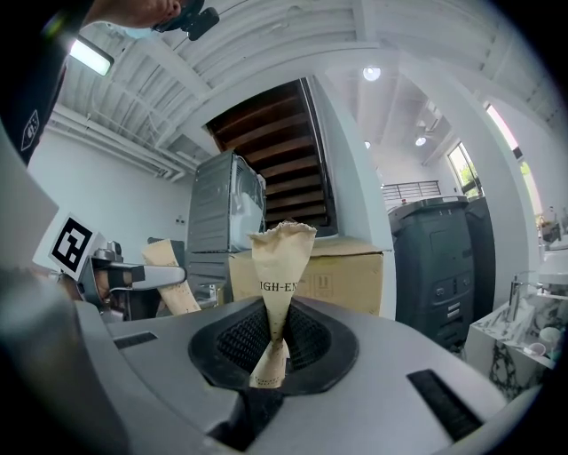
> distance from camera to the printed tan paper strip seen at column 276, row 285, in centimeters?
8.3 cm.
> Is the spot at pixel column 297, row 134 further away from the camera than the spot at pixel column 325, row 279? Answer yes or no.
Yes.
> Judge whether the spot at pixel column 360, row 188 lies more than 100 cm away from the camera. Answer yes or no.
No.
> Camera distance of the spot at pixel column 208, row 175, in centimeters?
100.2 cm.
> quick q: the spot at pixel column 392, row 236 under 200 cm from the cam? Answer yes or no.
Yes.
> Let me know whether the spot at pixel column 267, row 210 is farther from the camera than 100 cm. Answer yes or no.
Yes.
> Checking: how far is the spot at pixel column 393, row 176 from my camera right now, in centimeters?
354.7 cm.
